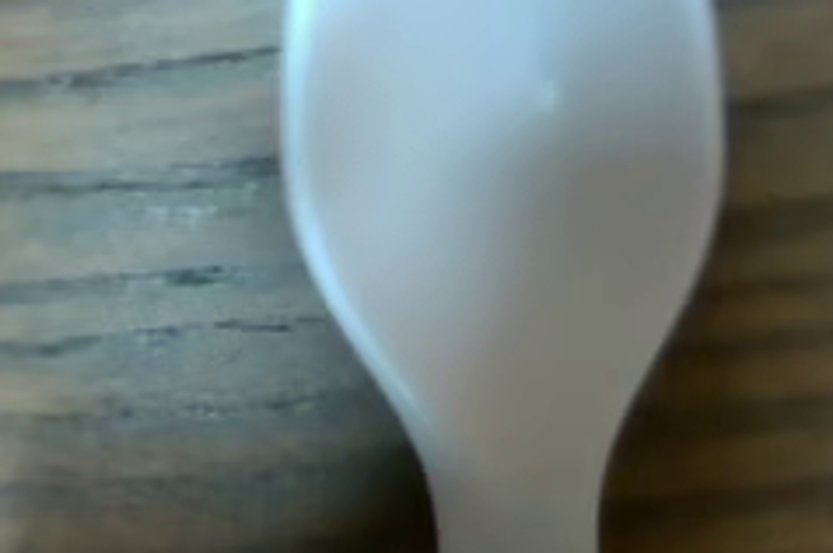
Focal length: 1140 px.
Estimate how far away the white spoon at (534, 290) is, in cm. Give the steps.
Physical size ≈ 2.7 cm
Opposite edges: (323, 290), (687, 290)
Size in the image = 687 - 323 = 364 px
Distance = focal length · physical size / size in the image = 1140 · 2.7 / 364 = 8.5 cm
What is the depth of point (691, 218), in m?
0.084
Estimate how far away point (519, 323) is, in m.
0.085
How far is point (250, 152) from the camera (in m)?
0.095
